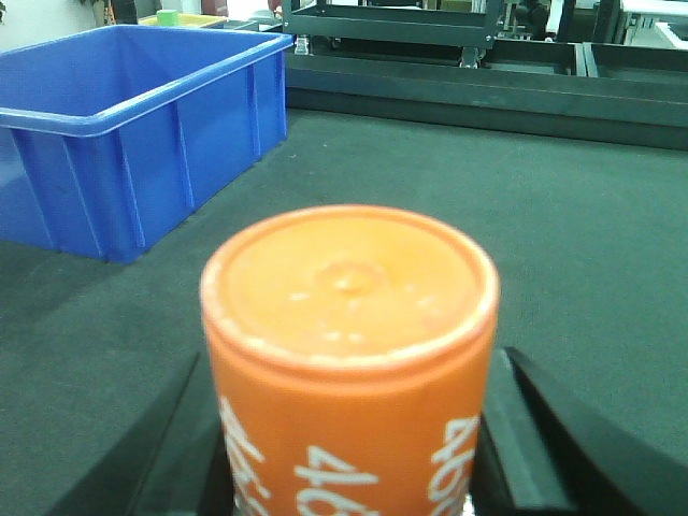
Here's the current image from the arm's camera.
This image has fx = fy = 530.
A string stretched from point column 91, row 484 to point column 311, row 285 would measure 3.9 cm.
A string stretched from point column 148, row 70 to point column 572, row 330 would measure 83.5 cm.
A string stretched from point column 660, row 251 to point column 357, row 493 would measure 66.1 cm.
